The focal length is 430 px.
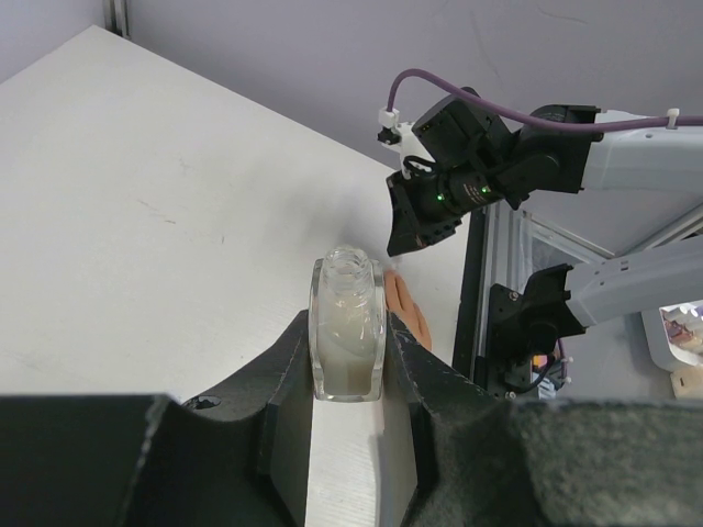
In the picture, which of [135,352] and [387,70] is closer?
[135,352]

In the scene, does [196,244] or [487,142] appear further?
[196,244]

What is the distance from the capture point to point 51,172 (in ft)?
1.709

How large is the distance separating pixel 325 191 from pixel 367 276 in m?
0.557

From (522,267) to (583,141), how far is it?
0.389 m

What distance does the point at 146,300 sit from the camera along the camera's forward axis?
1.579 ft

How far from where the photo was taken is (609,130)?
0.362 m

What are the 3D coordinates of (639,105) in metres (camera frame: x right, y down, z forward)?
(0.418, -0.240, 0.622)

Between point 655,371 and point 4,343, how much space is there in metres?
0.898

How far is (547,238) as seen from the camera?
0.807 m

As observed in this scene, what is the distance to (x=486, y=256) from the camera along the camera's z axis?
2.350 feet

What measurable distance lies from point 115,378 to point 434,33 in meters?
0.607

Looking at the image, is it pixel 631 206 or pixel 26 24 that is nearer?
pixel 26 24

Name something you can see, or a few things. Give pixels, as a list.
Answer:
- small clear bottle [348,331]

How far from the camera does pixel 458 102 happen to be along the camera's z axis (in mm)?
405

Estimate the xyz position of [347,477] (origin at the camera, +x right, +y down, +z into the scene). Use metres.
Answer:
(-0.007, 0.221, 0.458)

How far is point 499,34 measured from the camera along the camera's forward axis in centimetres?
60.0

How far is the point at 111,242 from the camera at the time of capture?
50.2 cm
